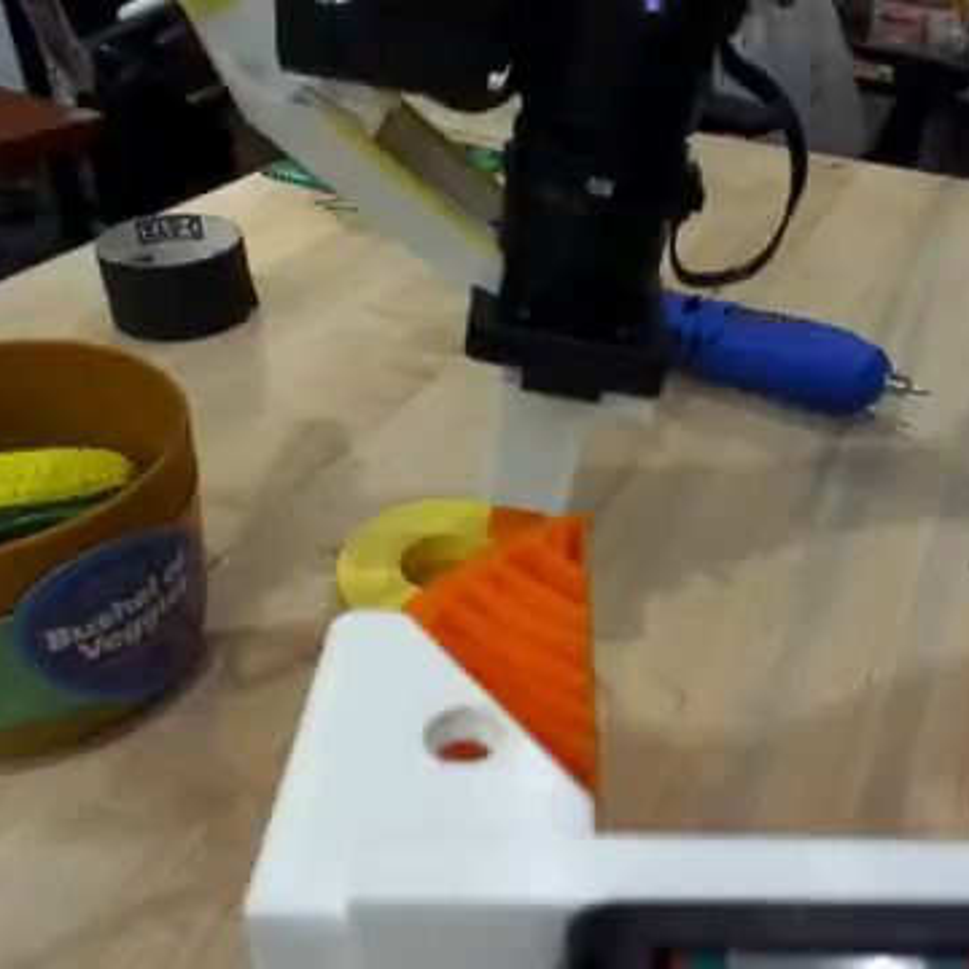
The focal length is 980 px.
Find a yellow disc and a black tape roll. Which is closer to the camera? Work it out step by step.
Yellow disc: at (418, 539), depth: about 42.5 cm
Black tape roll: at (173, 257), depth: about 58.3 cm
Compare the depths: 42.5 < 58.3
Closer to the camera: yellow disc
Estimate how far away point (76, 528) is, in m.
0.294
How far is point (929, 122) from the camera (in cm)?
157.5
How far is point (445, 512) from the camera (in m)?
0.441
